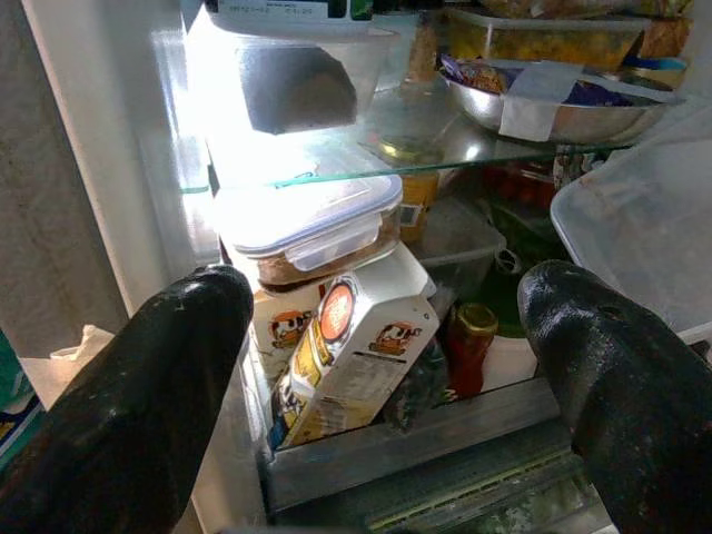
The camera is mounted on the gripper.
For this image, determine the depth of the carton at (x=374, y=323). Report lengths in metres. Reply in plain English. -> Looking through the camera, the carton at (x=374, y=323) is about 0.336 m away.
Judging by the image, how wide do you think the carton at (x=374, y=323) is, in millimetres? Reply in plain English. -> The breadth of the carton at (x=374, y=323) is about 91 mm.
